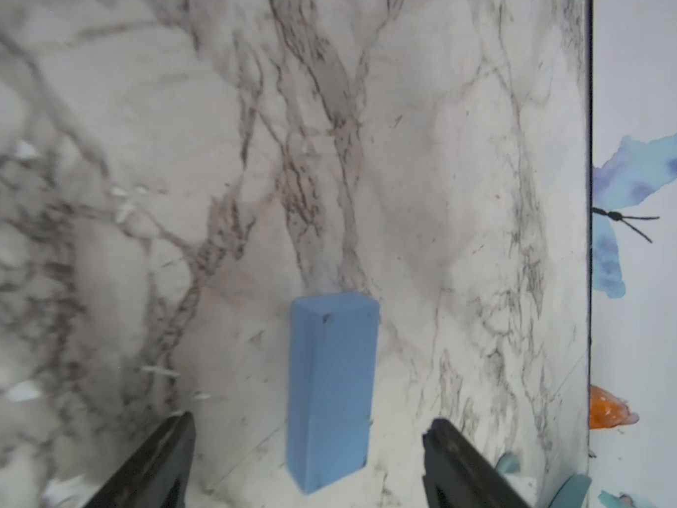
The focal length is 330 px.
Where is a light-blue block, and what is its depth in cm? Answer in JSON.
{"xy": [334, 340], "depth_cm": 10.7}
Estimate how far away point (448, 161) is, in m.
0.15
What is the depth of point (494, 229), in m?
0.18
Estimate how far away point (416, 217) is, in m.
0.14
